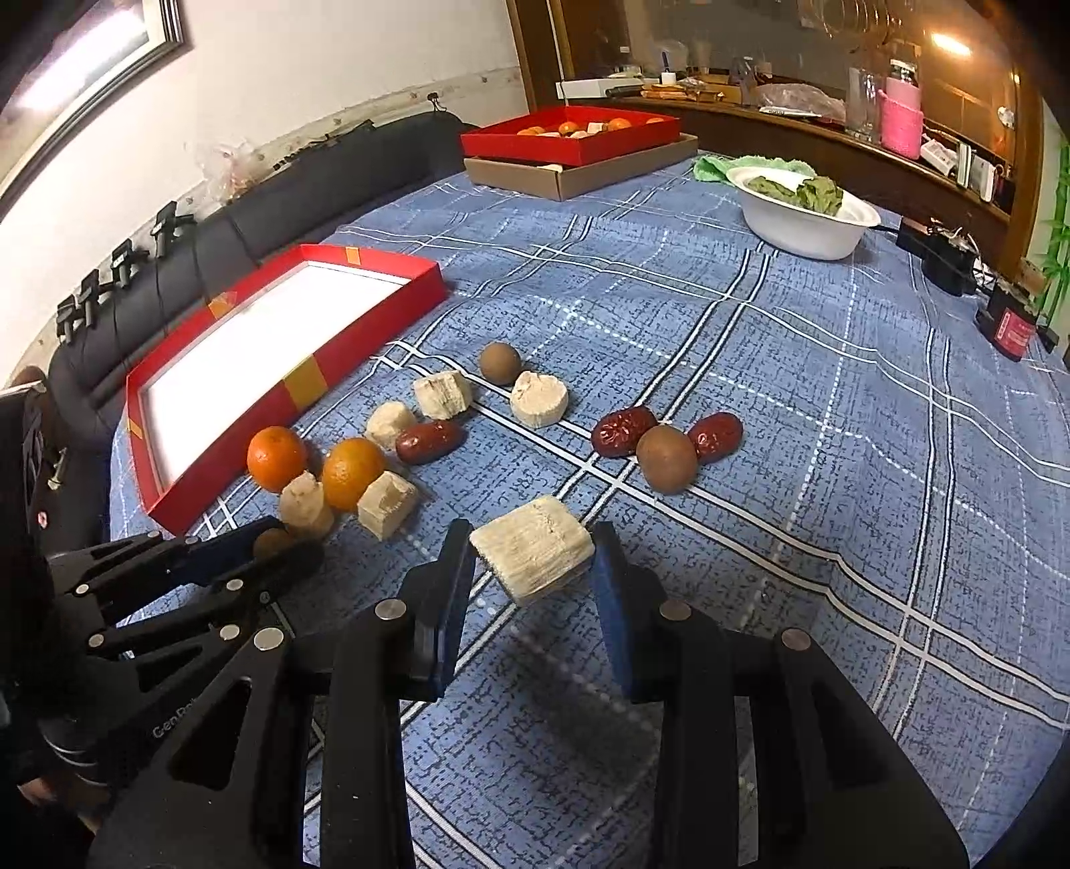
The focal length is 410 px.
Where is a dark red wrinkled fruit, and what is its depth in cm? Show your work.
Position in the image: (614, 438)
Edge pixels: (602, 455), (641, 406)
Span in the image = √((641 − 602)² + (455 − 406)²) = 63 px
Physical span ≈ 2.7 cm
Depth = focal length × physical span / span in the image = 410 × 2.7 / 63 = 17.6 cm
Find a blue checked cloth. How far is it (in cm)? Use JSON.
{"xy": [863, 523], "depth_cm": 12.8}
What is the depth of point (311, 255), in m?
0.395
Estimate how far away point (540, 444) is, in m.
0.187
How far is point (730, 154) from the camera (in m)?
0.620
